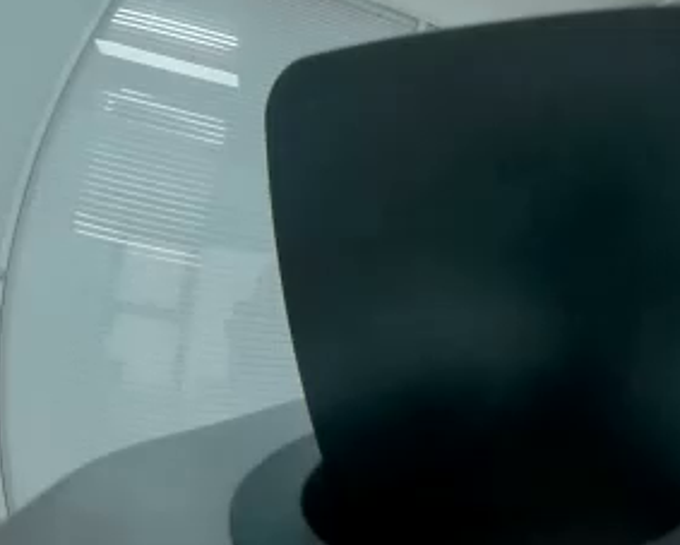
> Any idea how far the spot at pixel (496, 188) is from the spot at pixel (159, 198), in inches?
45.6 in
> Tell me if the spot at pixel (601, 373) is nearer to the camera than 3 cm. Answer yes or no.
No
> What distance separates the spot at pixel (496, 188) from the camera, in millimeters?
49 mm
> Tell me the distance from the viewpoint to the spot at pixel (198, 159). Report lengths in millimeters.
1083 mm
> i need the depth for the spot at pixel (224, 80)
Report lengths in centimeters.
110.1 cm
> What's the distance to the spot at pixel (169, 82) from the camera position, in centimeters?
106.5 cm
